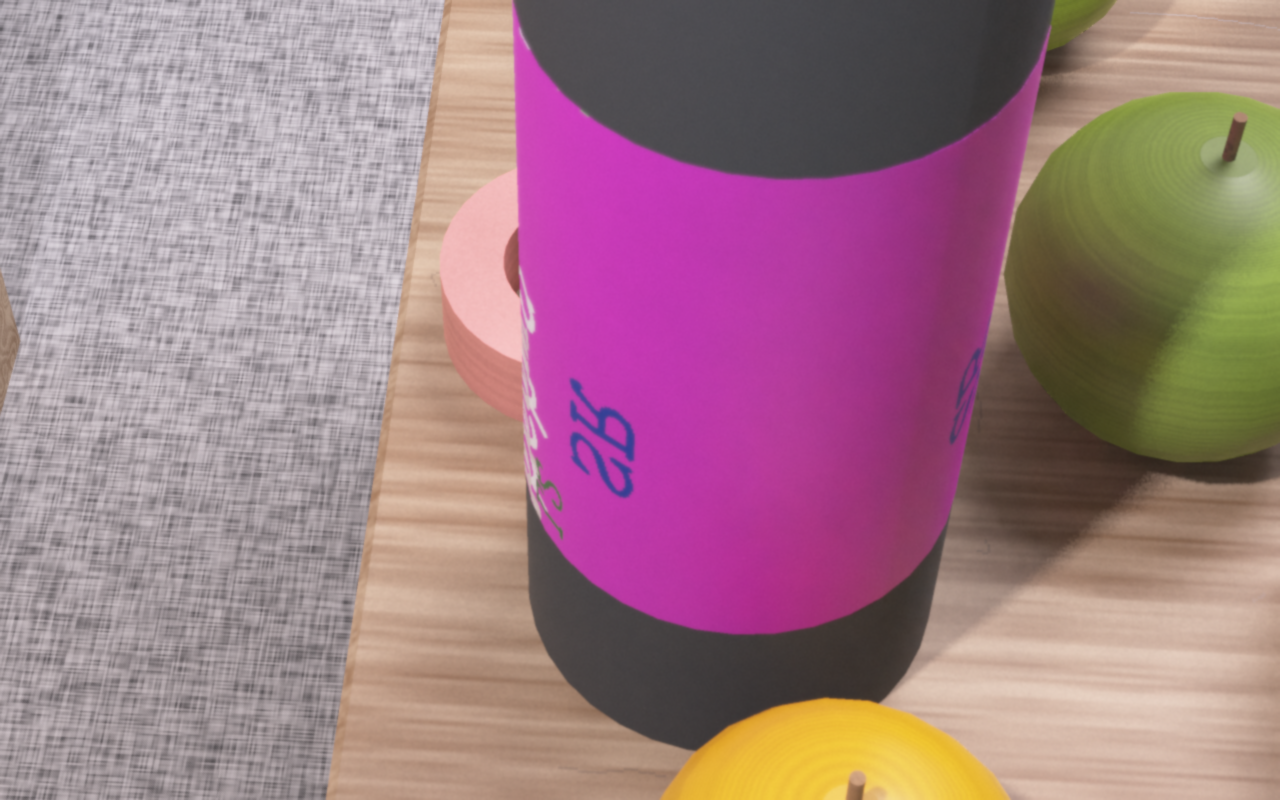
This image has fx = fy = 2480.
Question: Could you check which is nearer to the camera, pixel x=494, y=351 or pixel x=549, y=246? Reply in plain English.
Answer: Pixel x=549, y=246 is the nearer one.

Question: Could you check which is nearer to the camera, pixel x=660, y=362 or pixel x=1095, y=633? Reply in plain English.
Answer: Pixel x=660, y=362 is the nearer one.

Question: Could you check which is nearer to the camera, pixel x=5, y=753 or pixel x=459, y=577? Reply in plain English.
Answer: Pixel x=459, y=577 is the nearer one.

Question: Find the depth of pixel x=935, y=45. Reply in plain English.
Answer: Roughly 31.3 cm.

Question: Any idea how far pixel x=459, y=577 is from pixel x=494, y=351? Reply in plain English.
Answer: Straight line: 4.4 cm.

